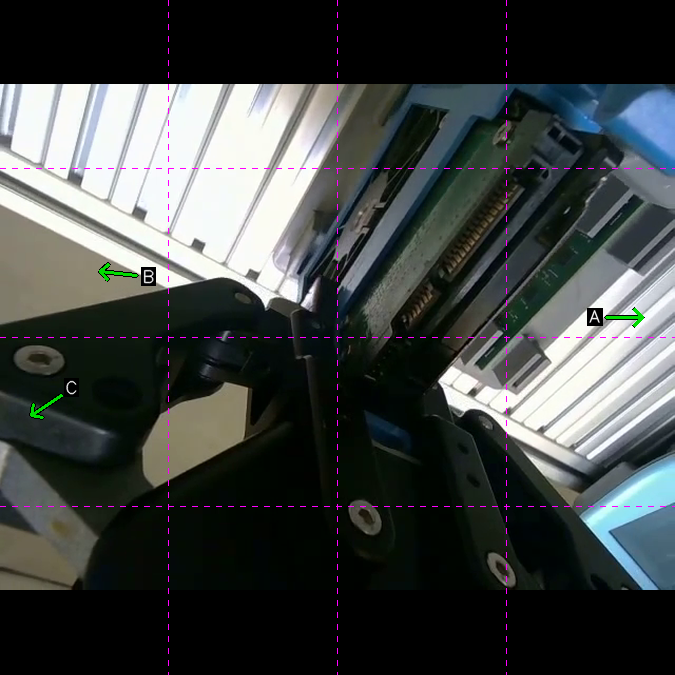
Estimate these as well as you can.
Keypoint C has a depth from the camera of 6.0 cm.
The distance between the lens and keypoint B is 28.9 cm.
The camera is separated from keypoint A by 29.5 cm.
